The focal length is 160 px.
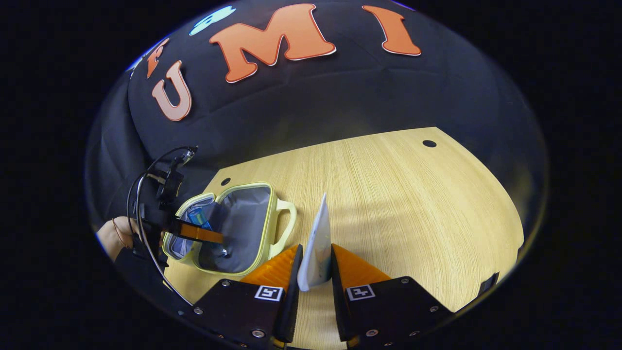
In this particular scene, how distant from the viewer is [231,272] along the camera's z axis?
25.6 centimetres

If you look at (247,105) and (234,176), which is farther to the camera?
(234,176)

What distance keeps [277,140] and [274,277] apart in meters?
0.598

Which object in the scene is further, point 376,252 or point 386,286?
point 376,252

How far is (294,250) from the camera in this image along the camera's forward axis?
13.0 centimetres

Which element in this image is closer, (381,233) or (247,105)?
(381,233)

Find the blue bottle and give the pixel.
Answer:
[196,216]

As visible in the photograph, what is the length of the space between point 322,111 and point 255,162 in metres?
0.414

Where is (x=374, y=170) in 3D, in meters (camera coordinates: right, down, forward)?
(0.188, -0.029, 0.441)

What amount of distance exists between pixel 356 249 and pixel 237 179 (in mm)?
579

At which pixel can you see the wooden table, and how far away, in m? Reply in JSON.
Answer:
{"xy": [413, 209], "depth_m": 0.303}

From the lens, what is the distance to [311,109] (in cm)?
50.0

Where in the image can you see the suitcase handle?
(290, 218)

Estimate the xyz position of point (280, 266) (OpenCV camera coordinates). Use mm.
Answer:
(-24, 75, 100)

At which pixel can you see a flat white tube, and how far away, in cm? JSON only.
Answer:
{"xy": [318, 233], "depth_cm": 11.8}

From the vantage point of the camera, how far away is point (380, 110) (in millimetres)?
487

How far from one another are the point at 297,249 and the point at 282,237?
171mm

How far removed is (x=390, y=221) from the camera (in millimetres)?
302

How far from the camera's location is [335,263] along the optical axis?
0.104 meters

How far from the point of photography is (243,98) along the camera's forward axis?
0.444m

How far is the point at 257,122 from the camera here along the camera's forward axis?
53.5cm
